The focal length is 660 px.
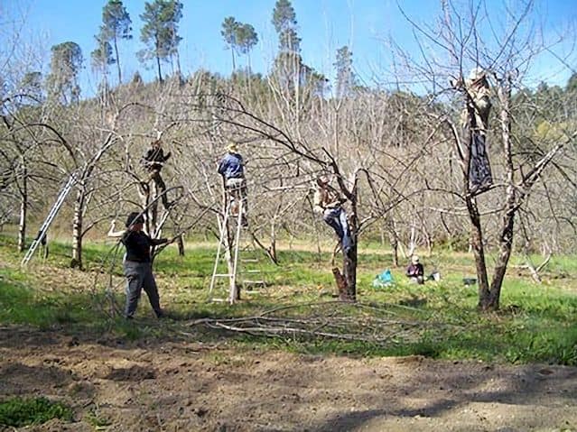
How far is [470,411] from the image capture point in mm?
4726

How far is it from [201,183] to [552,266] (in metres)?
11.8

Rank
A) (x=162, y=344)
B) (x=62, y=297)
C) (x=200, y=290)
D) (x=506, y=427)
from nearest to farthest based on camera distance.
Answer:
1. (x=506, y=427)
2. (x=162, y=344)
3. (x=62, y=297)
4. (x=200, y=290)

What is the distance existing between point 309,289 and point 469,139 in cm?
562

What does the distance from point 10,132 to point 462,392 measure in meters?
8.19

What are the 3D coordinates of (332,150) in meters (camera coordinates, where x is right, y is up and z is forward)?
(1.14, 1.70, 17.06)

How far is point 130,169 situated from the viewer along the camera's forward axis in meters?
12.8

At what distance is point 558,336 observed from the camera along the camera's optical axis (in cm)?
727

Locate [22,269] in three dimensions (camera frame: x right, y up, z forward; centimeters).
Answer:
(-518, -104, 1292)

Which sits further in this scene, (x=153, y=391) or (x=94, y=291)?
(x=94, y=291)

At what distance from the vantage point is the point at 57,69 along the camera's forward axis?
20349 mm

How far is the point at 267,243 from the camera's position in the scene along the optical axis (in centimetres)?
2472

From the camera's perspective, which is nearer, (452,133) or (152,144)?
(452,133)

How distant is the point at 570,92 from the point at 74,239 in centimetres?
1142

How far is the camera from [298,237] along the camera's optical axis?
23.7 m

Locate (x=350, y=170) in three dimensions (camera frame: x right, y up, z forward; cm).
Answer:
(146, 106, 1558)

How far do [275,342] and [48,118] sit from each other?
11396mm

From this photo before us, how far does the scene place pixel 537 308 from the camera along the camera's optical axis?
33.9ft

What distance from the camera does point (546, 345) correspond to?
6.96 meters

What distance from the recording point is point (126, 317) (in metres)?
8.77

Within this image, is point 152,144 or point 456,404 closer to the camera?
point 456,404

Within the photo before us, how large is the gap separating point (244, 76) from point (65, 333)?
2012 cm

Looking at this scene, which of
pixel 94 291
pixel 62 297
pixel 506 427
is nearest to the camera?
pixel 506 427
